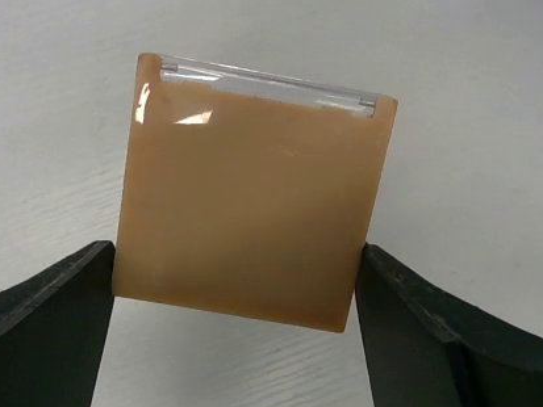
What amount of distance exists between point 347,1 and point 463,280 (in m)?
0.17

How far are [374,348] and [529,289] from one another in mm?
196

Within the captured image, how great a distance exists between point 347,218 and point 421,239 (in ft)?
0.52

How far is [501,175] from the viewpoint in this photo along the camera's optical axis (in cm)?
28.9

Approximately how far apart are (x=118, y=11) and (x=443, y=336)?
0.831ft

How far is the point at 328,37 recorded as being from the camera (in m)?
0.28

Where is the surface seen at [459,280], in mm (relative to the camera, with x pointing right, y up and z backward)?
(102, -42, -281)

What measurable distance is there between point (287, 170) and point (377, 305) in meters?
0.04

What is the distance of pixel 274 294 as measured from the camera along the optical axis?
0.14 meters

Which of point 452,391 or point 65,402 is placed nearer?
point 452,391

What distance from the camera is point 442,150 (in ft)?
0.94

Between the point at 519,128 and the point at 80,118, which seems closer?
the point at 80,118

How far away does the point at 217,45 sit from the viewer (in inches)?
10.93

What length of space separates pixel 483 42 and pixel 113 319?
0.834 ft

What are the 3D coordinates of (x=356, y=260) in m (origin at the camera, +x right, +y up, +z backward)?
(0.023, -0.015, -0.140)

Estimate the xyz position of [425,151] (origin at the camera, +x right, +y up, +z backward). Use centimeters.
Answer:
(8.5, 2.9, -28.5)

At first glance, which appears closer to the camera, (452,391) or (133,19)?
(452,391)

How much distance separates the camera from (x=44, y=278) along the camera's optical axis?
0.11 m

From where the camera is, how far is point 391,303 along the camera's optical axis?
11.2 cm

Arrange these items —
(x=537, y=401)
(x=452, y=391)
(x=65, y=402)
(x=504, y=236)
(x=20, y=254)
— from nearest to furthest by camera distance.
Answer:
(x=537, y=401), (x=452, y=391), (x=65, y=402), (x=20, y=254), (x=504, y=236)

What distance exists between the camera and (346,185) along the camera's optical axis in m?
0.13

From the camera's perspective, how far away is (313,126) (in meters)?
0.13

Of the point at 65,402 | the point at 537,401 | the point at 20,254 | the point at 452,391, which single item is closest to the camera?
the point at 537,401
